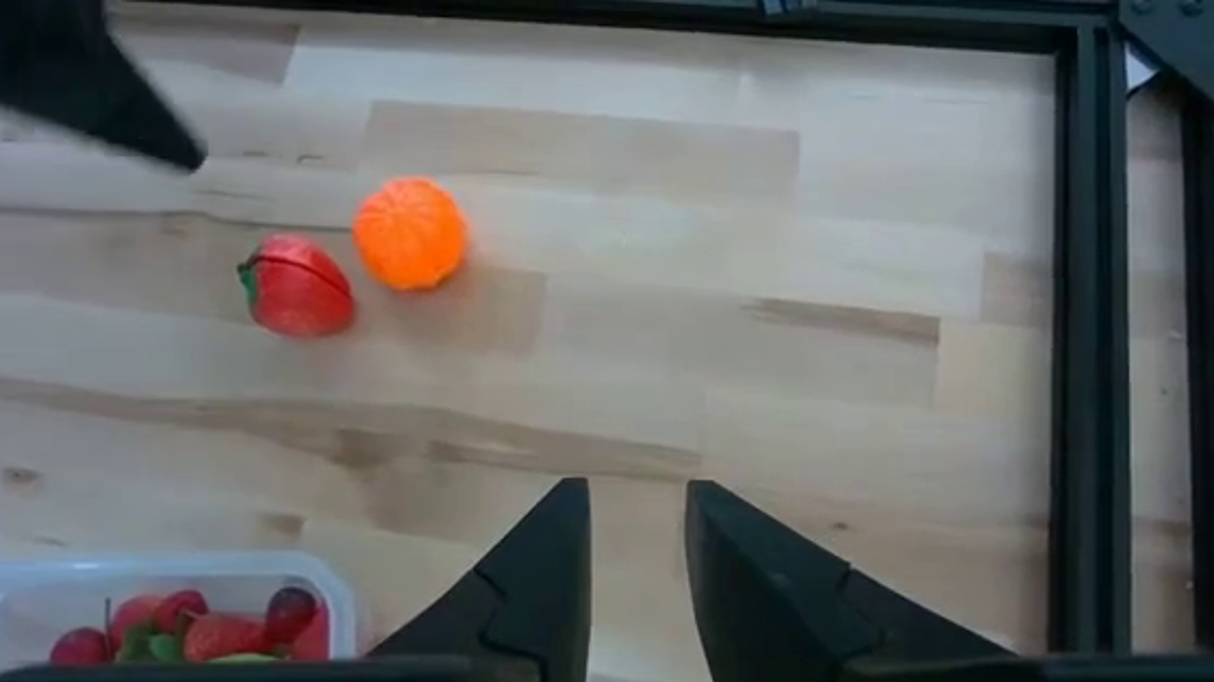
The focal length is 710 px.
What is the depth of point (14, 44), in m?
0.245
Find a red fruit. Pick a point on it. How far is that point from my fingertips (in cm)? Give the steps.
Where the fingertips would meet: pixel (656, 510), depth ~ 10.9 cm
Red fruit: pixel (294, 600), depth ~ 30.5 cm
Forward = object depth - fingertip depth = 30.5 - 10.9 = 19.6 cm
Right of the fingertips ~ -13.7 cm
Down from the fingertips ~ 7.3 cm
Total distance = sqrt(forward**2 + right**2 + down**2) = sqrt(19.6**2 + (-13.7)**2 + 7.3**2) = 25.0 cm
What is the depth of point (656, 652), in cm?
30.0
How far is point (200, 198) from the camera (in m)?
0.376
